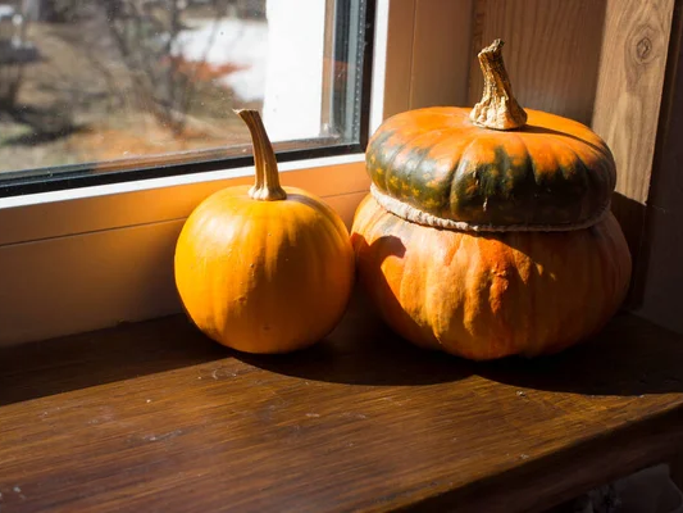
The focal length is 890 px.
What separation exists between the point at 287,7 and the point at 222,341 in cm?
44

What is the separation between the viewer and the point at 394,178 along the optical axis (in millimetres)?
962

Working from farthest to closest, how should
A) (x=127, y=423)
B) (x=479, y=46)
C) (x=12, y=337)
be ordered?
(x=479, y=46)
(x=12, y=337)
(x=127, y=423)

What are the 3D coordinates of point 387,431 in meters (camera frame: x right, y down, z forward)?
(0.04, 0.17, 0.85)

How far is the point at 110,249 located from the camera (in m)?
1.03

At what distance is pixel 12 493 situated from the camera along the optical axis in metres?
0.74

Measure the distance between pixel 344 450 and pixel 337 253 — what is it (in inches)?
9.3

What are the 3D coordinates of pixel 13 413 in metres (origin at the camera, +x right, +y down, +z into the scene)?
(-0.32, 0.15, 0.87)

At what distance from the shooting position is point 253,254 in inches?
36.2

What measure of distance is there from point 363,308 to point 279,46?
1.16ft

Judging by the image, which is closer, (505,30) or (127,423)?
(127,423)

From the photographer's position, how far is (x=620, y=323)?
1.12 metres

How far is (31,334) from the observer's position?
1.02m

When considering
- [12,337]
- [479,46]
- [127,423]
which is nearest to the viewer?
[127,423]

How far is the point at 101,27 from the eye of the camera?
988mm

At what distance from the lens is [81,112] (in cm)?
101

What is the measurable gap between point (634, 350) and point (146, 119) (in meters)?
0.64

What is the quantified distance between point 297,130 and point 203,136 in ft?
0.44

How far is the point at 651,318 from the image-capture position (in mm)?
1185

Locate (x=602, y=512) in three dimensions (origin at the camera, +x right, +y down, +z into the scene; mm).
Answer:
(358, 350, 1225)

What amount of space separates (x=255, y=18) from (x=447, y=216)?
0.38 meters

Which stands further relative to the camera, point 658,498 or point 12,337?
point 658,498
